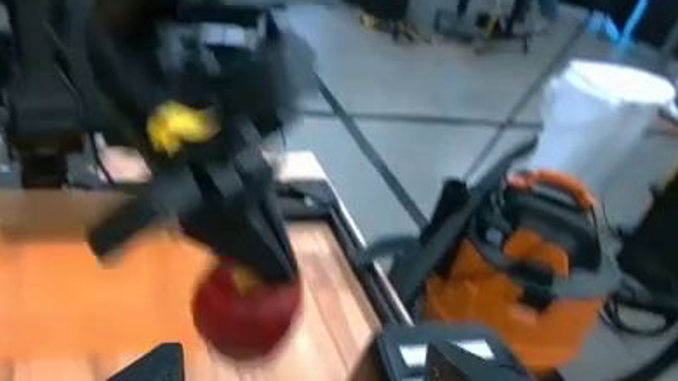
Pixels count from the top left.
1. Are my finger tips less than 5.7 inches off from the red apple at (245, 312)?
nope
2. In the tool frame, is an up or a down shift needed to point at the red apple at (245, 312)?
down
